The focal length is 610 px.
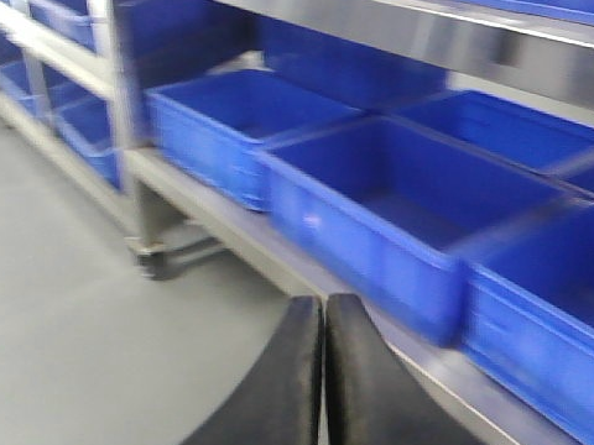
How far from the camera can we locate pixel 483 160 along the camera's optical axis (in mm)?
1160

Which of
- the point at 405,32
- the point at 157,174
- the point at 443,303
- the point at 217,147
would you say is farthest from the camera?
the point at 157,174

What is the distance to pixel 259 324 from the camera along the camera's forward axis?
61.78 inches

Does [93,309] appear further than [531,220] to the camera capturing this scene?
Yes

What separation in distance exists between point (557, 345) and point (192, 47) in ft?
4.021

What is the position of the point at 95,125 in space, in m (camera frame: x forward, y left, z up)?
(2.145, 0.697, 0.339)

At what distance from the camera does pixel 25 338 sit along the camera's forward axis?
1551 mm

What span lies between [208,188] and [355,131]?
0.364m

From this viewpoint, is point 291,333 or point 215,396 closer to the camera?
point 291,333

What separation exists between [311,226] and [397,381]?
1.009m

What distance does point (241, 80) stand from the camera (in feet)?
5.430

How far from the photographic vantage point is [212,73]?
166.9 centimetres

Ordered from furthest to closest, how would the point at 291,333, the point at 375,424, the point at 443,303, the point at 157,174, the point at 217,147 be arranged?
the point at 157,174
the point at 217,147
the point at 443,303
the point at 291,333
the point at 375,424

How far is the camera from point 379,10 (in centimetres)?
72.4

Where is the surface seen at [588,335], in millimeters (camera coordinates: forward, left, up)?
(706, -336, -130)

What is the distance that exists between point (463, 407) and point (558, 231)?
30.8cm

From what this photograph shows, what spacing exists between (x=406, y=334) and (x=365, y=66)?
0.688 metres

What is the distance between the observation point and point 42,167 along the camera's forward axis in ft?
7.819

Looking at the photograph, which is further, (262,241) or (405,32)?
(262,241)

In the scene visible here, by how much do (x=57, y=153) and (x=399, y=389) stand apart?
2.247 m

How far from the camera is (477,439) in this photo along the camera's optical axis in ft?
0.234

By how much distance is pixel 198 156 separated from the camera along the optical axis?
1.404m

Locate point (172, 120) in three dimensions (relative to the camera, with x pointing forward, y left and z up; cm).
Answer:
(145.5, 29.5, 24.3)
